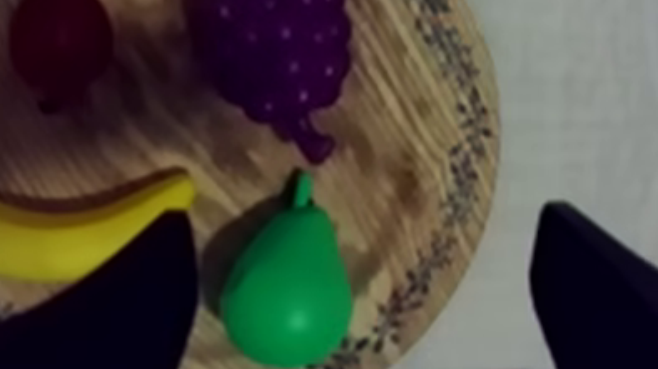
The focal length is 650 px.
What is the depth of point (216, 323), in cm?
33.6
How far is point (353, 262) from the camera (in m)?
0.357
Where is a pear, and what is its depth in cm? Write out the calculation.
Pixel: (286, 294)
Edges: (249, 244), (349, 319)
Apparent size = √((349 - 249)² + (319 - 244)²) = 125 px
Physical size ≈ 6.1 cm
Depth = focal length · physical size / apparent size = 650 · 6.1 / 125 = 31.7 cm
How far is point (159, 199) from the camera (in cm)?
29.9
